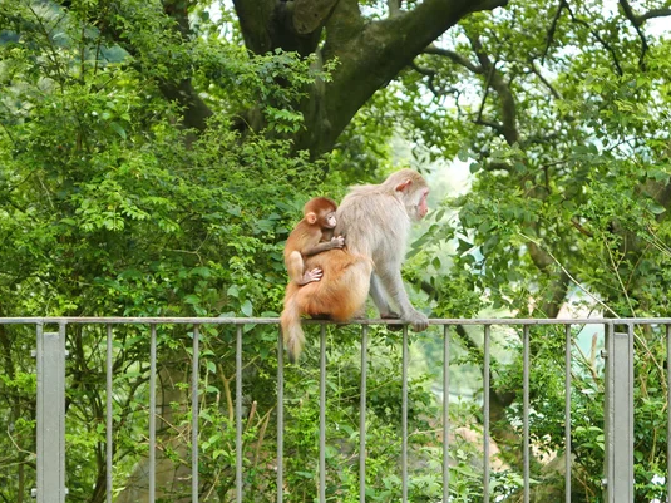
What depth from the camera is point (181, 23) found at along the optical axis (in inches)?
347

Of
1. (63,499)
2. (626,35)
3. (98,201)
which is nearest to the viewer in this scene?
(63,499)

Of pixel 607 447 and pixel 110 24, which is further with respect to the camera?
pixel 110 24

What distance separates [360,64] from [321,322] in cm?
565

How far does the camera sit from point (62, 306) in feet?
20.1

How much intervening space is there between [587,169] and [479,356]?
5.89 ft

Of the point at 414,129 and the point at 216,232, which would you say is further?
the point at 414,129

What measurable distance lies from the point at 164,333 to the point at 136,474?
227cm

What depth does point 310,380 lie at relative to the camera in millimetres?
6218

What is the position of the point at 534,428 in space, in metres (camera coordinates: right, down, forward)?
(1.31, 1.16, 6.56)

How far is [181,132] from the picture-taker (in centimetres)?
744

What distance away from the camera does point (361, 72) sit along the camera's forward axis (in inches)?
375

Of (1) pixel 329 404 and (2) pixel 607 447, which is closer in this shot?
(2) pixel 607 447

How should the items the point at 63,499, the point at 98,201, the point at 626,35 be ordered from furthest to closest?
1. the point at 626,35
2. the point at 98,201
3. the point at 63,499

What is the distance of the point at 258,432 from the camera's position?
6.44 m

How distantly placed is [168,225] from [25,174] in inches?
57.8

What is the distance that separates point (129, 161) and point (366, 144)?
617 cm

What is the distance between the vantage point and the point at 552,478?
22.7 feet

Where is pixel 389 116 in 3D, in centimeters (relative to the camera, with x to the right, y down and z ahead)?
(70, -177, 1304)

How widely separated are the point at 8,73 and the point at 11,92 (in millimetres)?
167

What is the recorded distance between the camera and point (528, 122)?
12.4 meters

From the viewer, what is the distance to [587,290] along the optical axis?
713 cm

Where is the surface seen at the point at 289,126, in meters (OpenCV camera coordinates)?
(-0.35, -0.95, 7.54)
